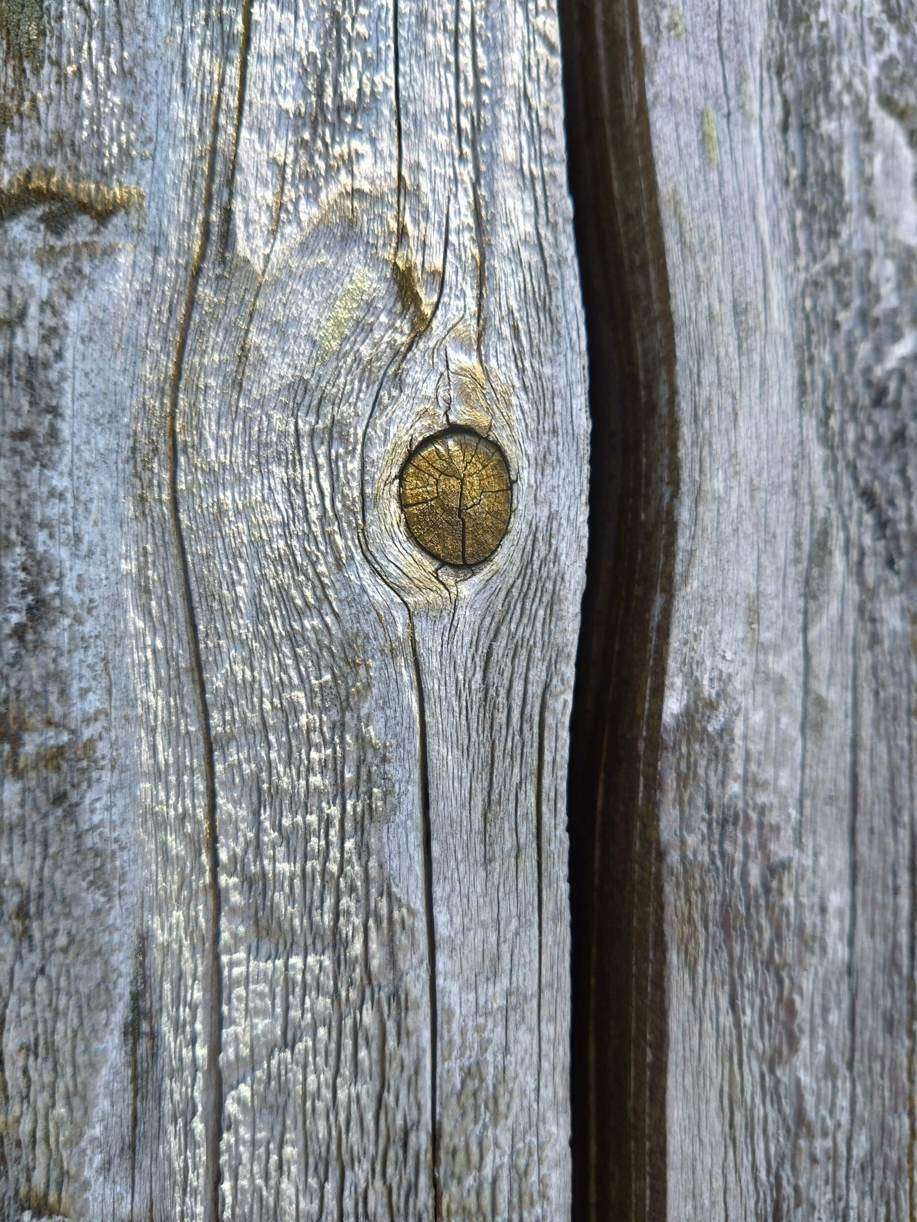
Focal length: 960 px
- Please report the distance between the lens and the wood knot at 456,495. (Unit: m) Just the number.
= 0.157
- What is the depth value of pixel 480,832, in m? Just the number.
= 0.164
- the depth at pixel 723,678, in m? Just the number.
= 0.158
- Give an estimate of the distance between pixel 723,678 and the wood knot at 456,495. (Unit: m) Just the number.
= 0.053
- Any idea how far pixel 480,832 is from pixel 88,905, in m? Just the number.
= 0.063
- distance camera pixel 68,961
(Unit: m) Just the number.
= 0.148
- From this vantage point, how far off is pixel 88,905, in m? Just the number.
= 0.149
